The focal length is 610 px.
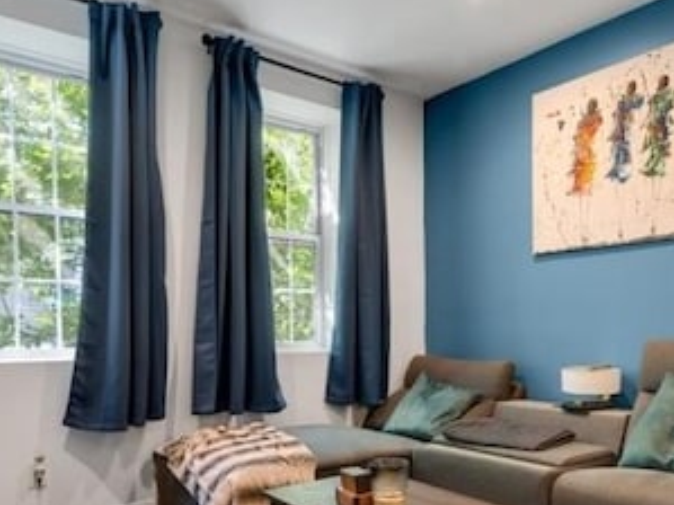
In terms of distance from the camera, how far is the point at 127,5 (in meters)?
3.38

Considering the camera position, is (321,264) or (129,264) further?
(321,264)

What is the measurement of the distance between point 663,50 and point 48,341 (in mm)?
3522

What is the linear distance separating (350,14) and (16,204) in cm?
202

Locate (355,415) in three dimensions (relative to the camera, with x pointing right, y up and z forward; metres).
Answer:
(0.14, -1.14, 4.15)

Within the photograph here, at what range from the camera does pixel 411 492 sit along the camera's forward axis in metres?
2.11

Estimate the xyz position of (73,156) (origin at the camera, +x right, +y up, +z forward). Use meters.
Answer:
(-1.39, 0.49, 3.53)

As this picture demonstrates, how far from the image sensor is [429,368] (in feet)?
13.5

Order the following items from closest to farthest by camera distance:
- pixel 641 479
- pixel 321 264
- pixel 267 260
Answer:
pixel 641 479, pixel 267 260, pixel 321 264

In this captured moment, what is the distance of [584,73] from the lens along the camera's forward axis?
11.6 feet

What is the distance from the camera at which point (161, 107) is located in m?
3.56

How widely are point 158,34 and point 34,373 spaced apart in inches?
73.1

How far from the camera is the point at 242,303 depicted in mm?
3550

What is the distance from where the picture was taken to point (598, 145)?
340 cm

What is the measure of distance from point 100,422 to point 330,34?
2498 millimetres

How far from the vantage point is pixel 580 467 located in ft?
8.66

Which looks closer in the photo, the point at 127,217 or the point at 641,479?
the point at 641,479

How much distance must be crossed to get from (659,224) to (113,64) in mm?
2890

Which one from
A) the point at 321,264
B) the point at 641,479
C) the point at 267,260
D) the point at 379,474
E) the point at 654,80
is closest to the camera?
the point at 379,474

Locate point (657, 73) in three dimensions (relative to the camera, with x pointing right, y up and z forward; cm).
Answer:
(166, 92, 314)

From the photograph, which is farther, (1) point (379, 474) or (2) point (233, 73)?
(2) point (233, 73)

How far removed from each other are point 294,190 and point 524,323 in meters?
1.80

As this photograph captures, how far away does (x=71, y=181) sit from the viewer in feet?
11.5
